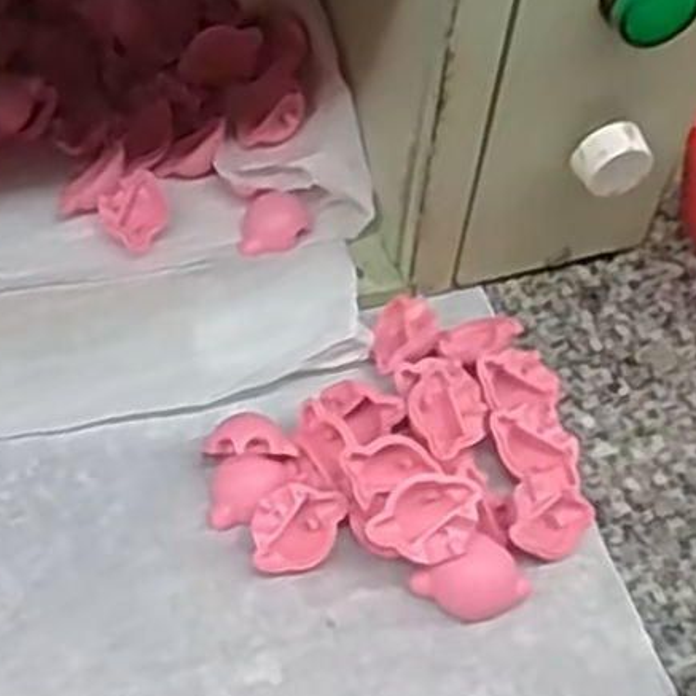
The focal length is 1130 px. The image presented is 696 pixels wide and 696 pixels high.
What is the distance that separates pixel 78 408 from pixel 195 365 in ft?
0.159

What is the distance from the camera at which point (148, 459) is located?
1.384ft

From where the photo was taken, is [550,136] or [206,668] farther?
[550,136]

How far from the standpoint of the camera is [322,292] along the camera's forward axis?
45.3 cm

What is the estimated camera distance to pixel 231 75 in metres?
0.505

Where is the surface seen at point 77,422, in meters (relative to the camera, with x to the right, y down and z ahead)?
(-0.104, 0.029, 0.421)

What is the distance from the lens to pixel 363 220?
471 mm

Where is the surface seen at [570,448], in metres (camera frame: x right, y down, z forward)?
(0.079, 0.037, 0.428)

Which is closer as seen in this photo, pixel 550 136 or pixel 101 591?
pixel 101 591

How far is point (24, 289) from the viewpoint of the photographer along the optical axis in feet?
1.446

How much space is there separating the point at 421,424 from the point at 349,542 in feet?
0.165

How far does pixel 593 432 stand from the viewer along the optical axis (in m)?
0.450

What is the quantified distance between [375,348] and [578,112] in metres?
0.115

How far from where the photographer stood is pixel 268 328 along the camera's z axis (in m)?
0.444

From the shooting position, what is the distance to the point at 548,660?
15.40 inches

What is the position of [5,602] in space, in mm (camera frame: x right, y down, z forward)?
(-119, 89, 379)

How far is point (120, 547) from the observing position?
396mm

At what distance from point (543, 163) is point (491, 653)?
0.181 meters

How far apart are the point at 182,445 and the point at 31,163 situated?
0.153 m

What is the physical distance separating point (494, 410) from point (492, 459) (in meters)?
0.019
